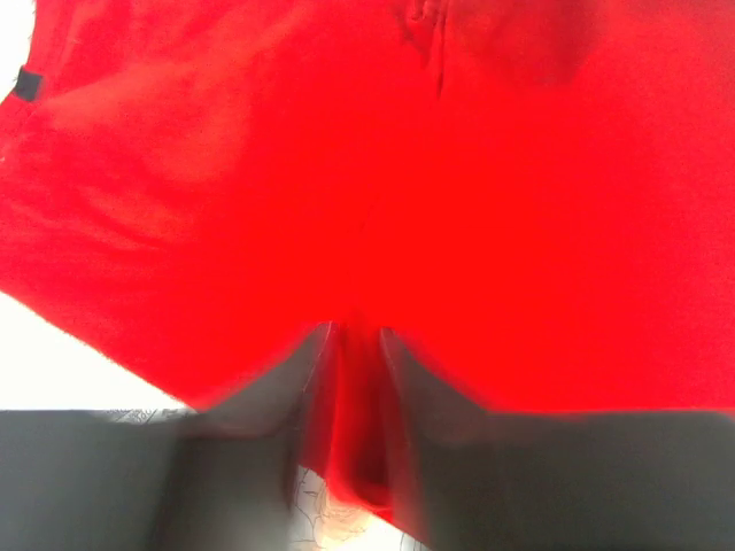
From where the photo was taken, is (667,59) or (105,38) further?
(105,38)

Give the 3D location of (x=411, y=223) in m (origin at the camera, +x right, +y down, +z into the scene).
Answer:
(0.022, -0.024, 0.190)

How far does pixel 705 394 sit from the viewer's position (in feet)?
0.538

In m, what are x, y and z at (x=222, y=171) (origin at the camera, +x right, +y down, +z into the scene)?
(-0.064, -0.051, 0.212)

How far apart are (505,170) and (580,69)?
0.181 ft

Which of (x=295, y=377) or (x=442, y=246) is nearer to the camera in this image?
(x=295, y=377)

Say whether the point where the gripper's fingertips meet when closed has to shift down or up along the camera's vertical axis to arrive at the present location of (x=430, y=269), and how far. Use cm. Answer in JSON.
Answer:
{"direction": "up", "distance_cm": 2.2}

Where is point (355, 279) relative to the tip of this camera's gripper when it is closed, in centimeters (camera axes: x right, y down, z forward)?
(0.0, -1.8, 4.0)

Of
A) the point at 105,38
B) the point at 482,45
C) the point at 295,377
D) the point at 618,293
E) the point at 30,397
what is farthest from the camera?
the point at 105,38

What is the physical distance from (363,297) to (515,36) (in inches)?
5.26

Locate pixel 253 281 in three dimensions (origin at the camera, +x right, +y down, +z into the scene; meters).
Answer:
(-0.047, 0.001, 0.201)

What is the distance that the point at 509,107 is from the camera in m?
0.191

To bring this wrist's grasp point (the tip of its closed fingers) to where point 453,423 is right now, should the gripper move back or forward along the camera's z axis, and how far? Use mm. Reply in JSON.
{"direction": "back", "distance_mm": 78}

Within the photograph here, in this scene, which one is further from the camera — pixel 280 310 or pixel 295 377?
pixel 280 310

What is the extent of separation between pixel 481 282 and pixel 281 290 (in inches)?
3.33

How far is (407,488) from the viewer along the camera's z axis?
9.5 cm

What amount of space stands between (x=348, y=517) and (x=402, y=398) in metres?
0.101

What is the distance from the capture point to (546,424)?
0.034m

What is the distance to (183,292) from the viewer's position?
0.206m

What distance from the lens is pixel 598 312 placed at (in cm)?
17.3

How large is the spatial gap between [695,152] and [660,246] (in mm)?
42

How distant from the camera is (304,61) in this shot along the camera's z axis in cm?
21.5

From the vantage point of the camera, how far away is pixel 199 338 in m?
0.202

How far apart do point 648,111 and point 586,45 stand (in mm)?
39

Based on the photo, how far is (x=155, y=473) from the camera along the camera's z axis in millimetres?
37

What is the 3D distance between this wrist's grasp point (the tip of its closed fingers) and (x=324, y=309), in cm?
4.3

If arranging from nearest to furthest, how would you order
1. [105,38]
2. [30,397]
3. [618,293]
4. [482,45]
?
[618,293]
[482,45]
[30,397]
[105,38]
